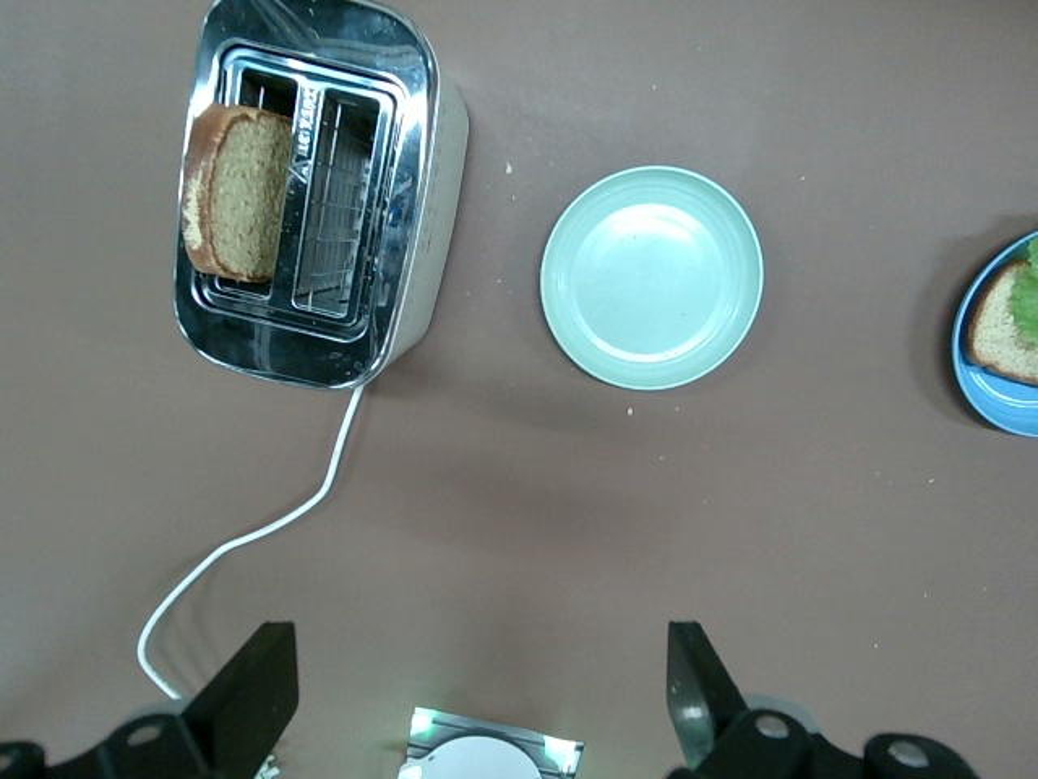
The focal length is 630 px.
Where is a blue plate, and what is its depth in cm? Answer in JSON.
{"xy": [1003, 401], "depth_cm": 59.1}
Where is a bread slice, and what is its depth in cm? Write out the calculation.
Position in the image: (239, 145)
Edge pixels: (222, 274), (244, 108)
Span in the image = √((244 - 222)² + (274 - 108)²) = 167 px
Physical span ≈ 9.8 cm
Depth = focal length × physical span / span in the image = 630 × 9.8 / 167 = 37.0 cm
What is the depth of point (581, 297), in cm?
58.2
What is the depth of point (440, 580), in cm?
66.6
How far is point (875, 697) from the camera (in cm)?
68.8
